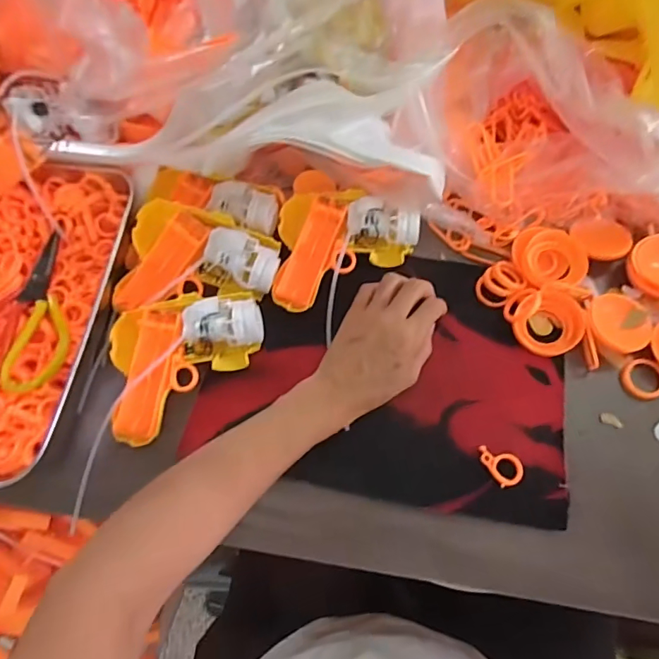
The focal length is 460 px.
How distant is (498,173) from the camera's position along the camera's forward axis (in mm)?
431

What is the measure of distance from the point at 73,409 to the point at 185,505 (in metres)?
0.181

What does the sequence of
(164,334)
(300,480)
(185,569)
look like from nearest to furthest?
(185,569) → (300,480) → (164,334)

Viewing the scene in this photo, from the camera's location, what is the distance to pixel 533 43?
379 millimetres

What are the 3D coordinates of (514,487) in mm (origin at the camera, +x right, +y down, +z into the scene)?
(150, 128, 371)

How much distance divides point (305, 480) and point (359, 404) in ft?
0.248

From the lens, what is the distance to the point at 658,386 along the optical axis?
1.310ft

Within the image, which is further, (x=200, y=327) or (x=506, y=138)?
(x=506, y=138)

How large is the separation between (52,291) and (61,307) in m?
0.020

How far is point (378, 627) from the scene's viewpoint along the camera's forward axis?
16.15 inches

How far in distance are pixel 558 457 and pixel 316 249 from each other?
279 millimetres

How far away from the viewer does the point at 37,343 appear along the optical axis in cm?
41.5

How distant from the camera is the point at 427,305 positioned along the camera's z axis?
15.85 inches

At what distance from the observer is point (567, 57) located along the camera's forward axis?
368mm

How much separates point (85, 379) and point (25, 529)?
164 mm

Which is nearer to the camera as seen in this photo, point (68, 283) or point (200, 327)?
point (200, 327)

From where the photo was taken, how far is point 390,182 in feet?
1.429

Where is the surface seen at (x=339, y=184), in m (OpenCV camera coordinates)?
(0.010, -0.148, 0.466)

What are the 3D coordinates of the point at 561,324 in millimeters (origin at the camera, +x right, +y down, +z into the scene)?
(211, -4, 416)

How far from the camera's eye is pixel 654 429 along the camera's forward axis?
0.393 meters

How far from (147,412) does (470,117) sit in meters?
0.402

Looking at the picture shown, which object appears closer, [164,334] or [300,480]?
[300,480]

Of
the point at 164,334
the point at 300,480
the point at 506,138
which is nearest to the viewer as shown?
the point at 300,480
